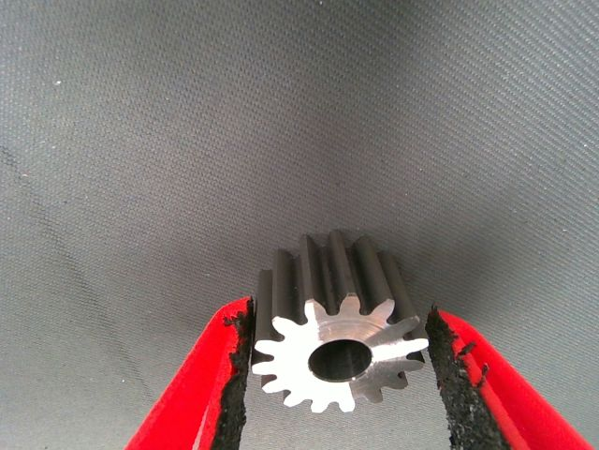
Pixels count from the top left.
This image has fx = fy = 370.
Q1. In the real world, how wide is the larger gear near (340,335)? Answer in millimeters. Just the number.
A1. 36

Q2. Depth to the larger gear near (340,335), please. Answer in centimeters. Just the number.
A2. 8

